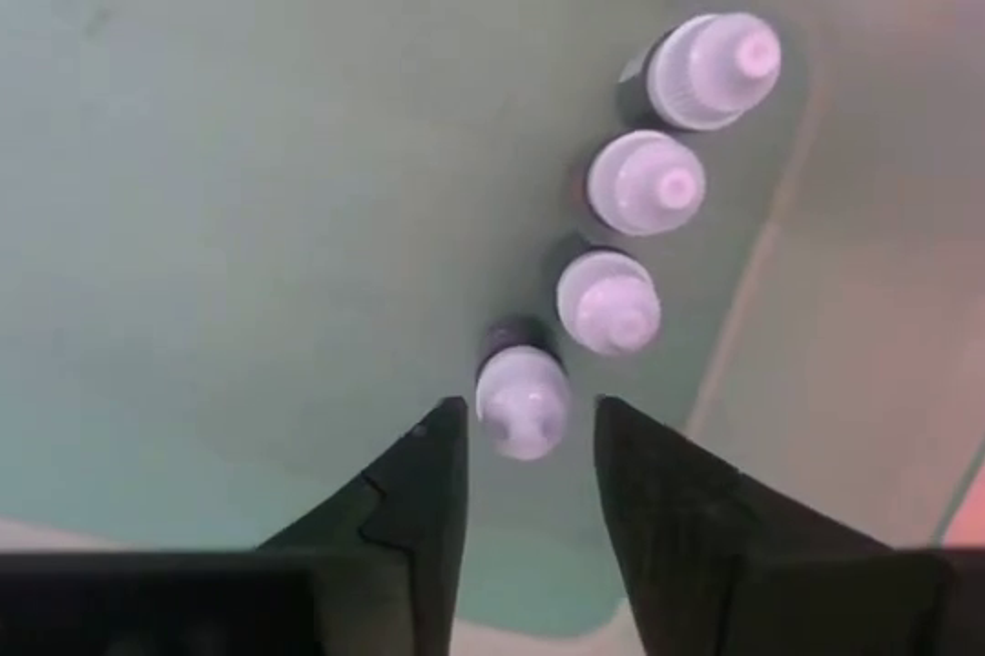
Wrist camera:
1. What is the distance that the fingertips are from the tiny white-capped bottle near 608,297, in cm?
2.9 cm
